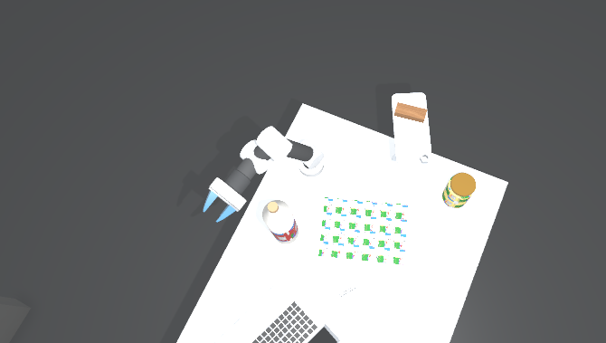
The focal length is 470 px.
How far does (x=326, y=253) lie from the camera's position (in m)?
1.599

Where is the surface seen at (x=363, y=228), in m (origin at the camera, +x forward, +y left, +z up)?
(1.617, -0.206, -0.195)

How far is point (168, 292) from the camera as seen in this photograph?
2313 mm

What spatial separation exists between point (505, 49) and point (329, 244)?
170.1 centimetres

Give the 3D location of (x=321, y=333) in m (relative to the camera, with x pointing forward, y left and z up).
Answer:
(1.466, -0.058, -0.505)

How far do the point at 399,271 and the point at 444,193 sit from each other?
0.985 feet

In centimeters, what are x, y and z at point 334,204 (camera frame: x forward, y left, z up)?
(165.7, -11.0, -11.5)

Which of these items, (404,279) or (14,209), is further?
(14,209)

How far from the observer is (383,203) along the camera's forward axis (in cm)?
164.2

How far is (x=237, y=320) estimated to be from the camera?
1.538m

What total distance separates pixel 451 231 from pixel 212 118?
1534 millimetres

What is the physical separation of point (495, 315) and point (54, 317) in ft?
6.930

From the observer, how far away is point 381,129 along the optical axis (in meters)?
2.511

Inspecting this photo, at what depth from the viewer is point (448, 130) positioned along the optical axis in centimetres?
247.4

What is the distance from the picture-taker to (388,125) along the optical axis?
251.7cm

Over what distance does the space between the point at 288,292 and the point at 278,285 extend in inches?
1.62

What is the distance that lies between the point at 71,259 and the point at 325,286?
153.2 centimetres

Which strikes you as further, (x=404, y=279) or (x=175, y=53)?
(x=175, y=53)

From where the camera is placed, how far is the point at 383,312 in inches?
59.69

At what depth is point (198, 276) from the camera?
2.327 meters
